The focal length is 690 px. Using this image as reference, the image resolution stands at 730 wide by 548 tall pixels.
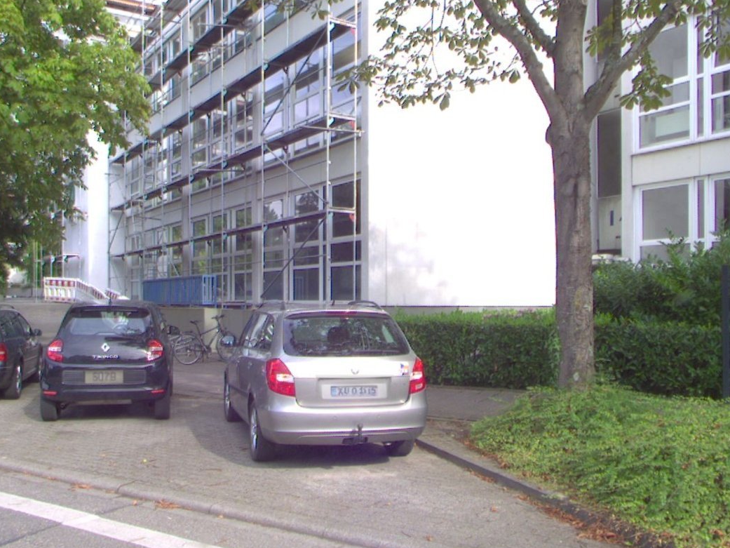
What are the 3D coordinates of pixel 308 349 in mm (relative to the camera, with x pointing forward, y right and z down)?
(6039, -508, 643)

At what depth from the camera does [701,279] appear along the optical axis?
11207 millimetres

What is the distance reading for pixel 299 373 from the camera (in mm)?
6012

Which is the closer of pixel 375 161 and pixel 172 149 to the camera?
pixel 375 161

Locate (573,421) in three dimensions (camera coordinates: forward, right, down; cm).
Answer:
(659, 193, 132)

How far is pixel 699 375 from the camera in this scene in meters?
10.3

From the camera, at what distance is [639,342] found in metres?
10.7

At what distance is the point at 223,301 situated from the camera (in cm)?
2200

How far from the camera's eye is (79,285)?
27.9m

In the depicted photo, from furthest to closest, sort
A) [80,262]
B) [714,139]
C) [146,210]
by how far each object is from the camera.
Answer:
1. [80,262]
2. [146,210]
3. [714,139]

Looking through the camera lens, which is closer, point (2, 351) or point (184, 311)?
point (2, 351)

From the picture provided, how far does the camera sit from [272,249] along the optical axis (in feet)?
63.3

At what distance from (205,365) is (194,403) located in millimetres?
5224

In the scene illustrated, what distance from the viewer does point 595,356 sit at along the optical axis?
22.8ft

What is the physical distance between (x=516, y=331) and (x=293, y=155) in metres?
9.16

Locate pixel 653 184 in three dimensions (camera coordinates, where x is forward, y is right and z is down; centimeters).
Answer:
(1780, 711, -211)

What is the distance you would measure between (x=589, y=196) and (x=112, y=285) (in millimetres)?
26589

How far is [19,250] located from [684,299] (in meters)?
18.7

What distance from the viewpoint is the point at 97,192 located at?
2961 centimetres

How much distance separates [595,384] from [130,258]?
26.9 metres

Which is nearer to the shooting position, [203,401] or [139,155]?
[203,401]

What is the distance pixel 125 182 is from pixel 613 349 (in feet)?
81.5

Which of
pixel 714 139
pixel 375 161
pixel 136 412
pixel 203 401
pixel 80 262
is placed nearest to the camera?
pixel 136 412
